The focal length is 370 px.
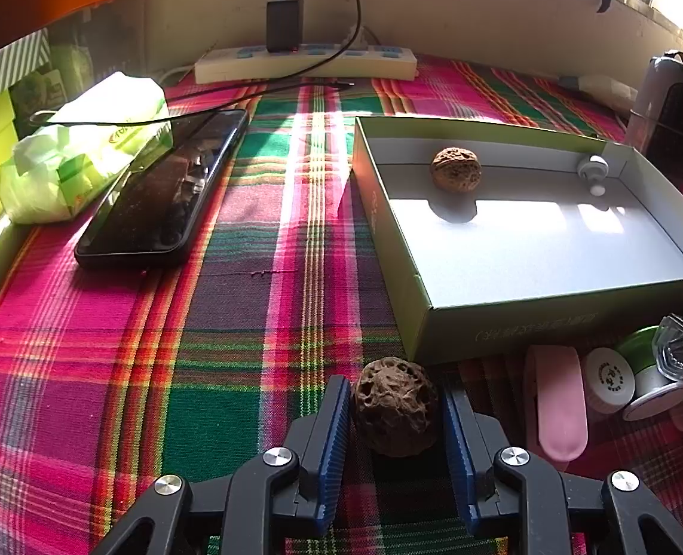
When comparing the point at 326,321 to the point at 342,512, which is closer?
the point at 342,512

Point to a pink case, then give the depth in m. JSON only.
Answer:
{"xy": [556, 407], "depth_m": 0.101}

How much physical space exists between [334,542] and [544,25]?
65.8cm

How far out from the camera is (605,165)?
21.9 centimetres

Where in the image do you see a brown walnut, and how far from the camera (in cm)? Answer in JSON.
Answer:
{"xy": [396, 404], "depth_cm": 10.0}

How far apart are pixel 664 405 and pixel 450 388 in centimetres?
10.2

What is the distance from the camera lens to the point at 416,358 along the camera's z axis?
131mm

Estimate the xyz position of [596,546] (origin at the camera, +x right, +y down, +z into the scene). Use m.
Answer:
(0.053, 0.059, 0.049)

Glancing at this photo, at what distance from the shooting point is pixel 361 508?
103 mm

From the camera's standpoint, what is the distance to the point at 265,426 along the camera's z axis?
0.401 ft

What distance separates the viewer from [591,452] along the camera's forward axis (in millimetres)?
108

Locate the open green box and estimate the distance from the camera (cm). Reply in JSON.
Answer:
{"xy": [425, 305], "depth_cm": 11.1}

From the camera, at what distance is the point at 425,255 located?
17.7 centimetres

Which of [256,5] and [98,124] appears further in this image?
[256,5]

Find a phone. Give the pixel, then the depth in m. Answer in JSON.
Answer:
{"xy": [162, 192], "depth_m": 0.201}

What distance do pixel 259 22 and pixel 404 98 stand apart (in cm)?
28.6

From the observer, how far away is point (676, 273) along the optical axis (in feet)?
0.575

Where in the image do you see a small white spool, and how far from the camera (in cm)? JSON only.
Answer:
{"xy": [610, 380], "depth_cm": 11.0}

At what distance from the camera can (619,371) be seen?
11.2 centimetres

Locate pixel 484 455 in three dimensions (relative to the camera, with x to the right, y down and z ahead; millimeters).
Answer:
(32, 41, 74)

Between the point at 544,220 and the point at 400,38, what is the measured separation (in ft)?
1.342

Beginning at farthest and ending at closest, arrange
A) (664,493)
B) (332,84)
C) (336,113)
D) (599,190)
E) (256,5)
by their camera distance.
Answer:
(256,5) > (332,84) > (336,113) > (599,190) > (664,493)
